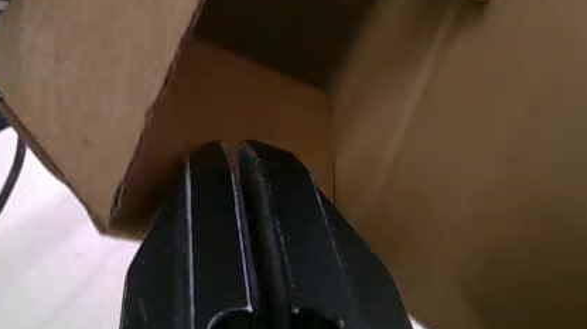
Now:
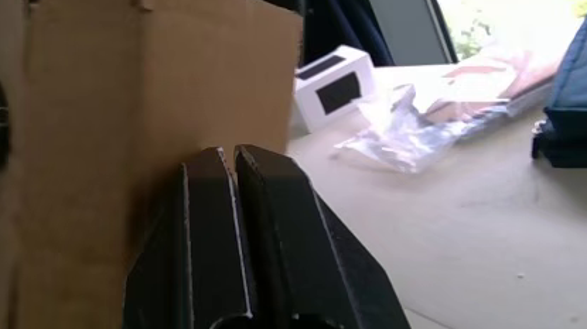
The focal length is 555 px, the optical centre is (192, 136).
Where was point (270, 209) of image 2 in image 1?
on the gripper
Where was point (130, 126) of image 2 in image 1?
moved
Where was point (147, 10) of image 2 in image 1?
moved
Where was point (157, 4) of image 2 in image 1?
moved
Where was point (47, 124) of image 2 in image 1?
moved
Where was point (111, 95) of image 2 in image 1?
moved
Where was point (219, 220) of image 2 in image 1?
on the gripper
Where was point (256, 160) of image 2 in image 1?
on the gripper
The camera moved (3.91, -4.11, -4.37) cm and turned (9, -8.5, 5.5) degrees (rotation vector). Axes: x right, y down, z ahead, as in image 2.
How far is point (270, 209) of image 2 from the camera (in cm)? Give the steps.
Match in image 1: it moves with the camera, so can't triangulate
Estimated depth ~ 7.1 cm
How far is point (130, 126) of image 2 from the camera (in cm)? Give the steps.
Match in image 1: it moved, so can't triangulate
Estimated depth ~ 9.1 cm
